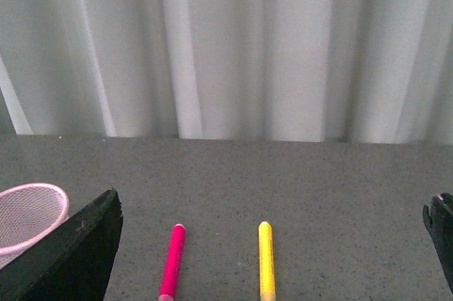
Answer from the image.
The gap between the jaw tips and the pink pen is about 330 mm.
